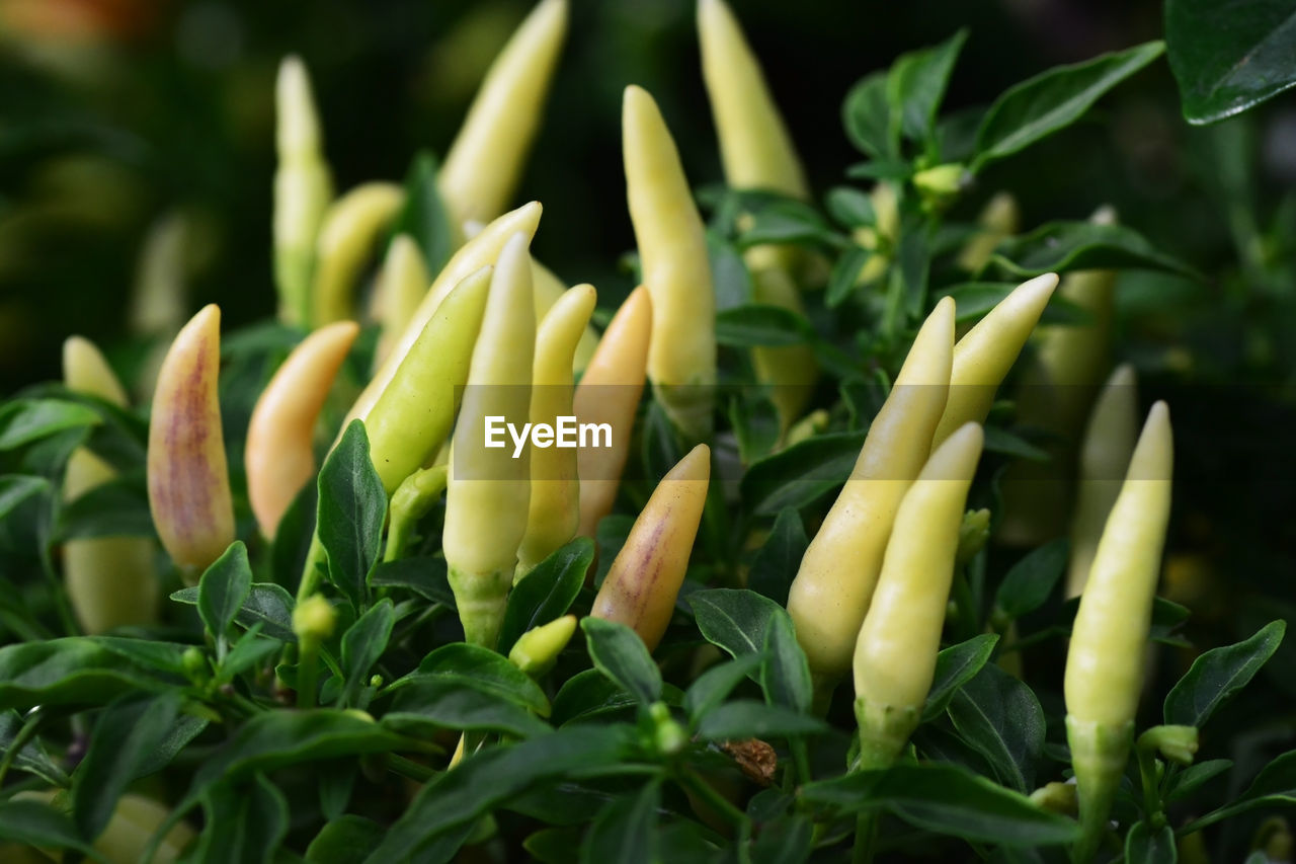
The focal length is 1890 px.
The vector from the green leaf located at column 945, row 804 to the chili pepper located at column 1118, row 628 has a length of 31 mm.
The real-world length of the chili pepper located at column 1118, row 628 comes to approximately 55 mm.
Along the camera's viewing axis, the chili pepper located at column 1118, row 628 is 222 mm out.
